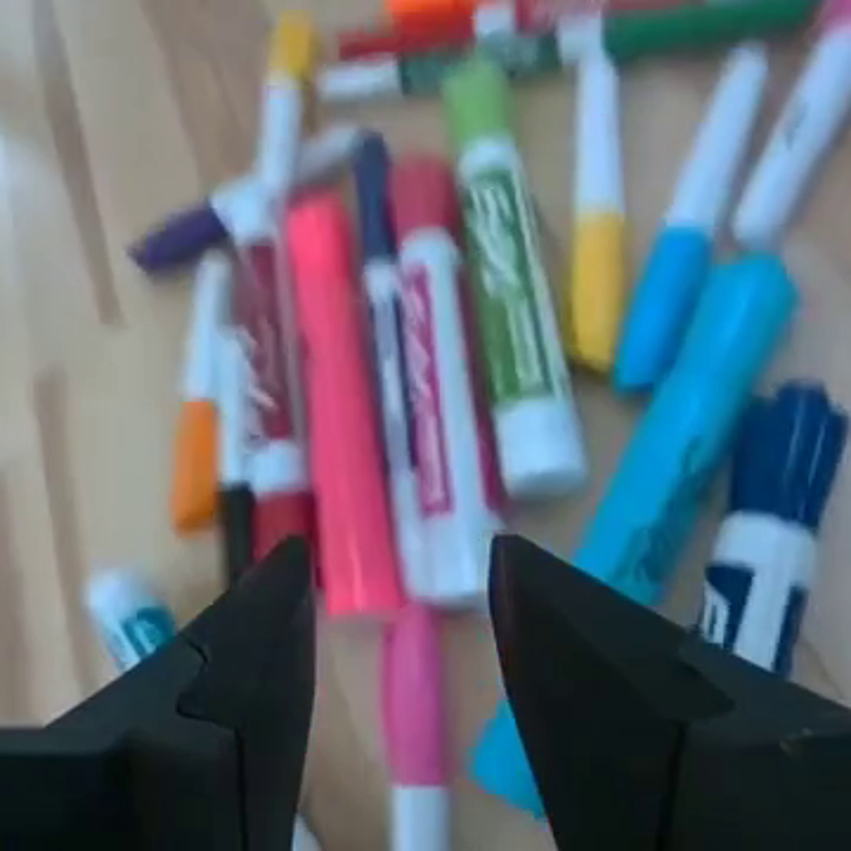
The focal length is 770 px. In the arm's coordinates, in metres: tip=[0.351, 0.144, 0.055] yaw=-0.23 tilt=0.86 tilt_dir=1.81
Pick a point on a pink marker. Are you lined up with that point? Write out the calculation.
Pink marker: at (339, 450)
Going straight down, the gripper lands at: (530, 622)
Gap right in the picture ~ -0.038 m
Gap up in the picture ~ 0.041 m
Picture right, in the arm's axes = (cos(yaw), sin(yaw)) = (cos(-0.23), sin(-0.23)) = (0.974, -0.228)
Picture up, in the arm's axes = (-sin(yaw), cos(yaw)) = (0.228, 0.974)
Move = gap right * picture right + gap up * picture up = -0.038 * (0.974, -0.228) + 0.041 * (0.228, 0.974) = (-0.028, 0.049) m
New position = tip + move = (0.351, 0.144) + (-0.028, 0.049) = (0.323, 0.193) m
Distance to move = sqrt((-0.028)**2 + 0.049**2) = 0.056 m
Lined up (within 0.02 m)? 0.056 >= 0.02, so no
